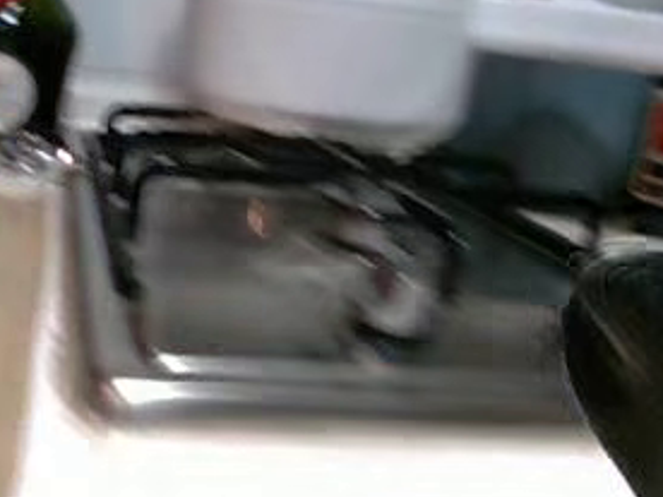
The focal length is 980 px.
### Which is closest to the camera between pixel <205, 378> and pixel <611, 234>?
It's pixel <205, 378>.

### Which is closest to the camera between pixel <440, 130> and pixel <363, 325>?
It's pixel <363, 325>.

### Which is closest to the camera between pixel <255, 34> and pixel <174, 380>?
It's pixel <174, 380>.

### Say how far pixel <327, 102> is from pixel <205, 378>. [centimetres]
Roughly 28.6 cm.

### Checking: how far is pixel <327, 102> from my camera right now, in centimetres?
Somewhere near 54.3 cm.

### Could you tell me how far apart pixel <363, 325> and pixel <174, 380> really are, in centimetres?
The distance is about 7.2 cm.

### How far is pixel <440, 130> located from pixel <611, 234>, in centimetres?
Around 14.5 cm.

